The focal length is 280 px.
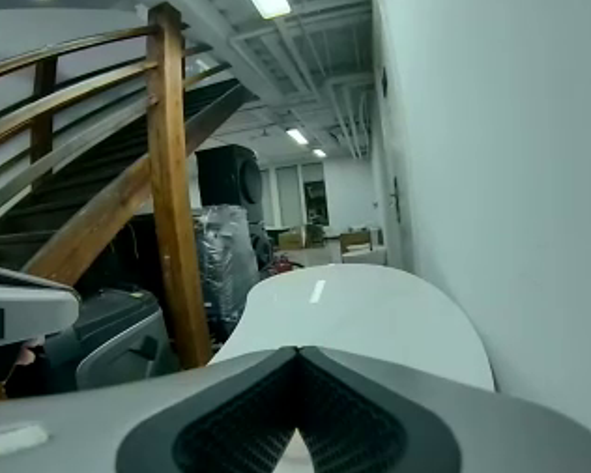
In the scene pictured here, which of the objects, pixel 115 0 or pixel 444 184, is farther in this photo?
pixel 115 0

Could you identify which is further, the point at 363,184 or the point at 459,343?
the point at 363,184

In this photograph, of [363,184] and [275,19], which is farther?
[363,184]

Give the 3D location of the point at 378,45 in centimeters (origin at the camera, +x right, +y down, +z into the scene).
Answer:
(48.9, -112.5, 144.6)

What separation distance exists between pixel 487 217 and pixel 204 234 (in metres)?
1.632

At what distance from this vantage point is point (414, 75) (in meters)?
0.786

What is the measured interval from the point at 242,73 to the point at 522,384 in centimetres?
266.8

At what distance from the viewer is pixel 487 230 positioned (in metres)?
0.425

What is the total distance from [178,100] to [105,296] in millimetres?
1056

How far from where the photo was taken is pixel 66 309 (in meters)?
0.156

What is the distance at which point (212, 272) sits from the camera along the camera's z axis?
1.831m

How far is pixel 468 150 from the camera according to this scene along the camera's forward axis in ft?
1.521

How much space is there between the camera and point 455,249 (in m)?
0.620

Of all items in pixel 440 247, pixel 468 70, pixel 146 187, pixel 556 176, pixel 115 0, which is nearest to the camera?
pixel 556 176

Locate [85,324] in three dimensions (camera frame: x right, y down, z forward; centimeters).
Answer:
(-74.6, 32.1, 88.0)

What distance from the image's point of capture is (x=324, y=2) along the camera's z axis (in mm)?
1380

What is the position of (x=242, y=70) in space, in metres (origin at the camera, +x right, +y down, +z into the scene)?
(-0.465, -1.415, 2.199)

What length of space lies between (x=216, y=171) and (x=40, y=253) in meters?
1.887

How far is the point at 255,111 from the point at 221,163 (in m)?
1.213

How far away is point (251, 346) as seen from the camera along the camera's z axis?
58.0 centimetres

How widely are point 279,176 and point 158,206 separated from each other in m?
3.065

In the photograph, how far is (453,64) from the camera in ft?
1.463

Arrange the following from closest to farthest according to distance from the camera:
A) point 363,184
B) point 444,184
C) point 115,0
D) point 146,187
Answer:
1. point 444,184
2. point 146,187
3. point 115,0
4. point 363,184
